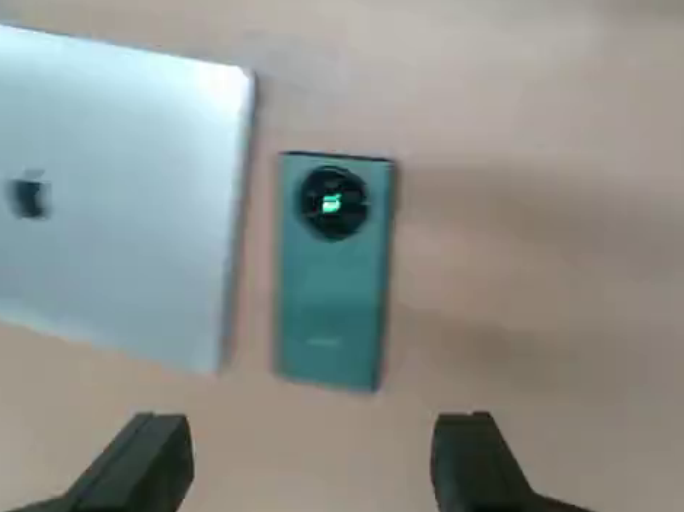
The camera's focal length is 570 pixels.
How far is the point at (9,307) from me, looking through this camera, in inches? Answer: 16.7
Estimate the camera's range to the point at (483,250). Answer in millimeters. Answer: 345
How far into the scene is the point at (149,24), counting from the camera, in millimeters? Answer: 352
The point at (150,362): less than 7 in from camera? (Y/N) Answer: N
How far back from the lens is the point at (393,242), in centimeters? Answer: 35.5
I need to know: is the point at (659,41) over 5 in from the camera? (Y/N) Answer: Y
